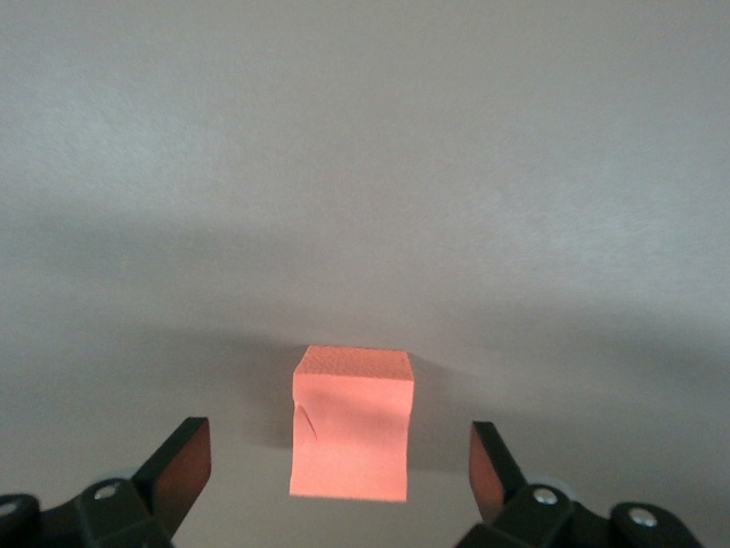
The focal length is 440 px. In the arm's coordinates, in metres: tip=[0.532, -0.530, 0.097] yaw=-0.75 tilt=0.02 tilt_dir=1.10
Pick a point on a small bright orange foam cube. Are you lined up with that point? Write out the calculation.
Small bright orange foam cube: pixel (351, 424)
Spot straight below the gripper: (347, 401)
Offset right in the image ~ 0.002 m
Offset up in the image ~ -0.011 m
Image right, in the arm's axes = (cos(yaw), sin(yaw)) = (cos(-0.75), sin(-0.75)) = (0.732, -0.682)
Image up, in the arm's axes = (-sin(yaw), cos(yaw)) = (0.682, 0.732)
Move = offset right * image right + offset up * image up = 0.002 * (0.732, -0.682) + (-0.011) * (0.682, 0.732) = (-0.006, -0.009) m
Target = tip + move = (0.532, -0.530) + (-0.006, -0.009) = (0.526, -0.539) m
Length of the move = sqrt((-0.006)**2 + (-0.009)**2) = 0.011 m
Lined up (within 0.02 m)? 0.011 < 0.02, so yes
